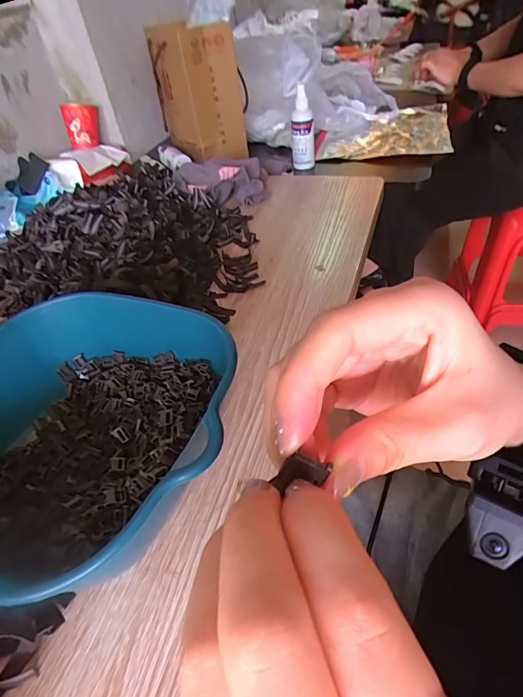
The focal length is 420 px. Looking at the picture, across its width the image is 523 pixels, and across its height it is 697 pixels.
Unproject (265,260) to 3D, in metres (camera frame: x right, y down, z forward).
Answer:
(0.005, -0.109, 0.520)

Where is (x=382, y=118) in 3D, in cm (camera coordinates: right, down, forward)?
(26.0, -49.3, 89.6)

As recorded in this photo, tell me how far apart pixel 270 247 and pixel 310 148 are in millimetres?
305

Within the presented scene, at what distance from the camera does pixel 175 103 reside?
0.77 m

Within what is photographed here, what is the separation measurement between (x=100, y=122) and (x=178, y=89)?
0.690 ft

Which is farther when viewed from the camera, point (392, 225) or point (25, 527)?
point (392, 225)

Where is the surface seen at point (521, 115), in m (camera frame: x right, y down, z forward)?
(0.597, -0.535, 0.953)

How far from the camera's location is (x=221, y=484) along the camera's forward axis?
0.31 meters

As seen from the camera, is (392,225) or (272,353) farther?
(392,225)

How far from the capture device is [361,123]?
87.6 cm

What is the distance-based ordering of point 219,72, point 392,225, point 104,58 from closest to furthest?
point 219,72, point 104,58, point 392,225

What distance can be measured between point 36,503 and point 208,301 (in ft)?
0.83

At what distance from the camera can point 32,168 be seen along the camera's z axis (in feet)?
2.48

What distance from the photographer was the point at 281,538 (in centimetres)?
9.0

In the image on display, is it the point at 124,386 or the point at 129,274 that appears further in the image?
the point at 129,274

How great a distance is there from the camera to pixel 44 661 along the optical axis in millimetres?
243

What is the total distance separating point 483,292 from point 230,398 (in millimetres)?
1256

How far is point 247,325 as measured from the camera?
437 mm

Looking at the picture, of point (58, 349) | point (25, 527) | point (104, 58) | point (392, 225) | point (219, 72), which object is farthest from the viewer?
point (392, 225)

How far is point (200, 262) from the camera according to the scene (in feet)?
1.70

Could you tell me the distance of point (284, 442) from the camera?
0.377 ft

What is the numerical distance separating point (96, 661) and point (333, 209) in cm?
56.4

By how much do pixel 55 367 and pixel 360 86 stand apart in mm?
997
